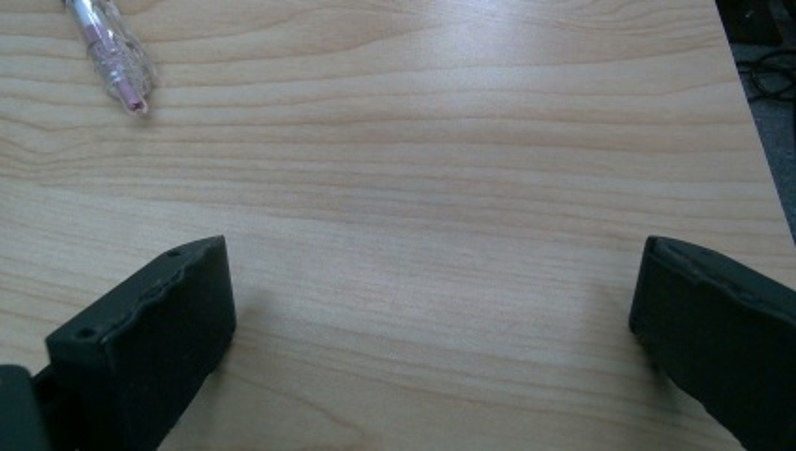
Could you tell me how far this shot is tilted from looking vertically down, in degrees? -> about 26°
